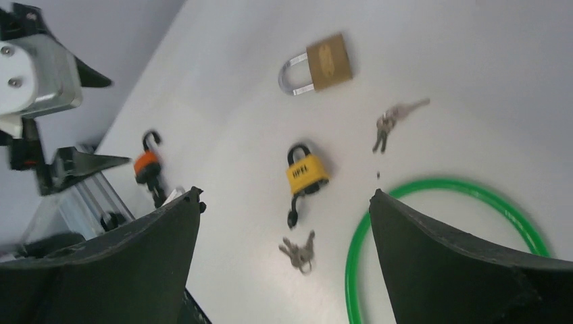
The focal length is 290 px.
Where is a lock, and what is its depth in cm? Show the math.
Pixel: (327, 55)
Edges: (278, 80), (347, 55)
Apparent size = √((347 − 278)² + (80 − 55)²) = 73 px
Real size ≈ 10.4 cm
Distance from the camera = focal length × real size / apparent size = 290 × 10.4 / 73 = 41.3 cm
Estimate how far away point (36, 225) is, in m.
0.631
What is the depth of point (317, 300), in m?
0.349
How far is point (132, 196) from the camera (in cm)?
51.8
